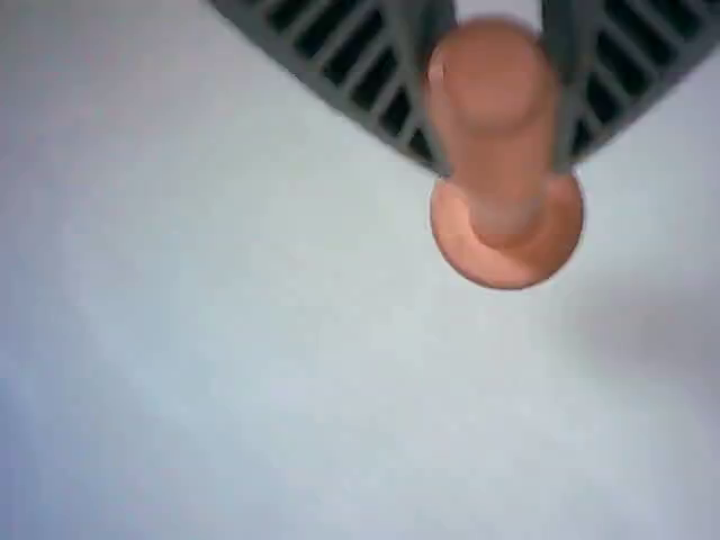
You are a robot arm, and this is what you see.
point 420,206 further than 40 cm from cam no
Quick sanity check: point 696,90 more than 10 cm out from the camera? yes
Tell me how far into the scene point 594,186 sits, measured from the camera. Answer in centimetres. That's 19.4 cm.
